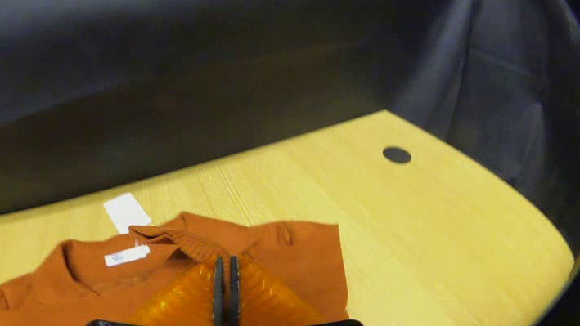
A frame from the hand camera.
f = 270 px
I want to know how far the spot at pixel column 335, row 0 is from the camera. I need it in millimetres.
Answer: roughly 340 millimetres
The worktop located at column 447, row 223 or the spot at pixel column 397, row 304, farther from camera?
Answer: the worktop located at column 447, row 223
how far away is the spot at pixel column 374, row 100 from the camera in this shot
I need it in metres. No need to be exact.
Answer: roughly 0.53 metres
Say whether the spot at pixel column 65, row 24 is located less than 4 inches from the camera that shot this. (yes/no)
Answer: no
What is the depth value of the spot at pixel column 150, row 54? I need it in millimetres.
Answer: roughly 253 millimetres
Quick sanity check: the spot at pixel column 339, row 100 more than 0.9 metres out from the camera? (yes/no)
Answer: no
